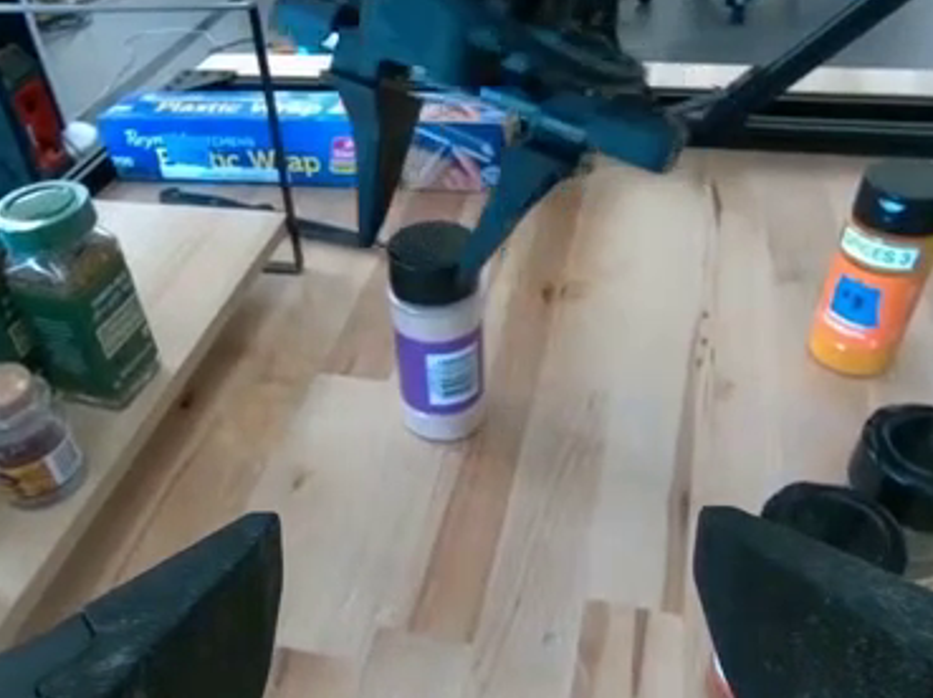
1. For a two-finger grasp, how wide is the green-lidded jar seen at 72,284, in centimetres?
5.2
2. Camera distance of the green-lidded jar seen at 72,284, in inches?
14.6
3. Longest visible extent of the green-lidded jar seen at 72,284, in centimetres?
11.2
